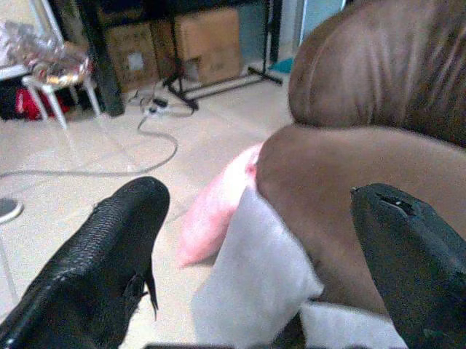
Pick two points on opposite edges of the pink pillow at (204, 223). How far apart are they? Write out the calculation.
Actual span ≈ 39.5 cm
Edges: (183, 266), (239, 155)
Span in pixels = √((239 - 183)² + (266 - 155)²) = 124 px
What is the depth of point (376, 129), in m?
0.811
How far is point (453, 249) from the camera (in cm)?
6.3
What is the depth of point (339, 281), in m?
0.509
